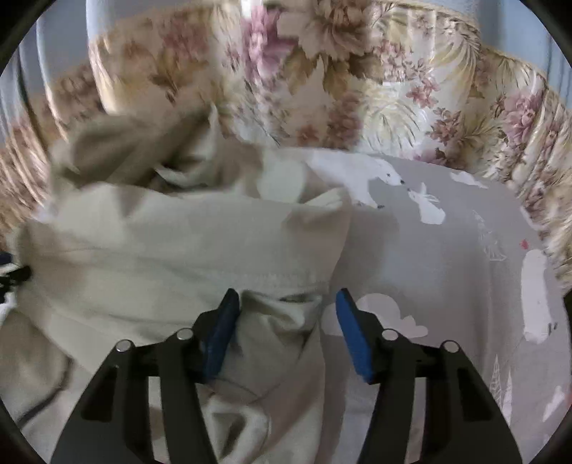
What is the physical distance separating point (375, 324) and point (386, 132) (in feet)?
1.093

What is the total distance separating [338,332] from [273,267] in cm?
6.5

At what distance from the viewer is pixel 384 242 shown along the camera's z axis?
0.578ft

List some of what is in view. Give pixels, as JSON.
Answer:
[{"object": "crumpled pale beige fabric jacket", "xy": [171, 250]}]

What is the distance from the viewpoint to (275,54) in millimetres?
209

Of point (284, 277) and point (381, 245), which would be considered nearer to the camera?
point (284, 277)

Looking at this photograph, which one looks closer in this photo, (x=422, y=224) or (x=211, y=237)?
(x=211, y=237)

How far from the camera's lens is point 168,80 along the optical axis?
249 mm

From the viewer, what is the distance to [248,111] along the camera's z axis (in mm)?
319

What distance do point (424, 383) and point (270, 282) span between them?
0.129 meters

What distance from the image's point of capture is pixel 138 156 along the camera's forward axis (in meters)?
0.166

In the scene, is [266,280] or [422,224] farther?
[422,224]

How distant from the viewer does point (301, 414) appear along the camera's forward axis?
0.089 meters

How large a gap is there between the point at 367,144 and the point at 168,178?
12.83 inches

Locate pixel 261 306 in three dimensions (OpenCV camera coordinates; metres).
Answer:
(-0.014, 0.040, 0.119)

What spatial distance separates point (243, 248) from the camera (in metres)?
0.118

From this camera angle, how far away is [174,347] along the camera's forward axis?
0.065m

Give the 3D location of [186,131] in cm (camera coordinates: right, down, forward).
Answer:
(-9.8, -10.2, 18.4)
